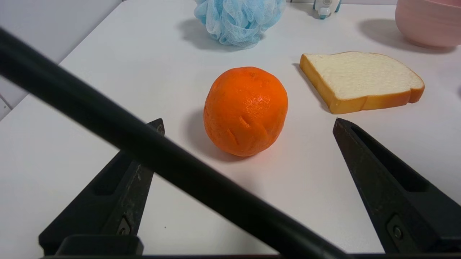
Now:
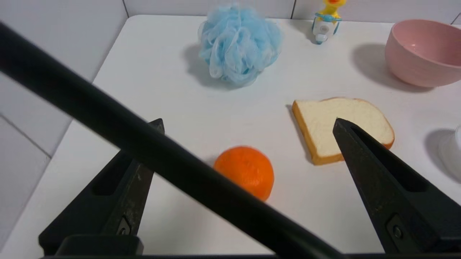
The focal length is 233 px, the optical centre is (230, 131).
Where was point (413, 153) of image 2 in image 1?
[449, 103]
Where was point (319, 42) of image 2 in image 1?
[323, 17]
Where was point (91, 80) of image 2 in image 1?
[76, 47]
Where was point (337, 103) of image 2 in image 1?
[351, 56]
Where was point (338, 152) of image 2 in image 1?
[361, 96]
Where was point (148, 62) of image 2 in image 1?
[140, 32]
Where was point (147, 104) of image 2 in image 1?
[136, 63]
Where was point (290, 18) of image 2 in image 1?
[289, 2]
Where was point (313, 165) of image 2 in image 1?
[330, 113]
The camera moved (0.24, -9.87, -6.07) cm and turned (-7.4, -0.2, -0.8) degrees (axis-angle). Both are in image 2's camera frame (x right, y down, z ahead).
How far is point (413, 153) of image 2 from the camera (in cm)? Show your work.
In image 1: (449, 103)
Lens distortion: small
Without the rotation = (449, 103) rotated by (7.4, 0.2, 0.8) degrees = (456, 75)
Shift in y = 75 − 153 = -78 px
Pixels from centre = 75 − 131 = -56 px
Depth = (focal length × move down − pixels from centre × move ahead) / shift = (233 × (-9.87) − (-56) × (-6.07)) / (-78) = (-2299.71 − 339.92) / (-78) = -2639.63 / (-78) = 33.8 cm
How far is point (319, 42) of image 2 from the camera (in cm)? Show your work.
In image 1: (323, 17)
Lens distortion: small
Without the rotation = (323, 17) rotated by (7.4, 0.2, 0.8) degrees = (333, -22)
Shift in y = -22 − 42 = -64 px
Pixels from centre = -22 − 131 = -153 px
Depth = (focal length × move down − pixels from centre × move ahead) / shift = (233 × (-9.87) − (-153) × (-6.07)) / (-64) = (-2299.71 − 928.71) / (-64) = -3228.42 / (-64) = 50.4 cm
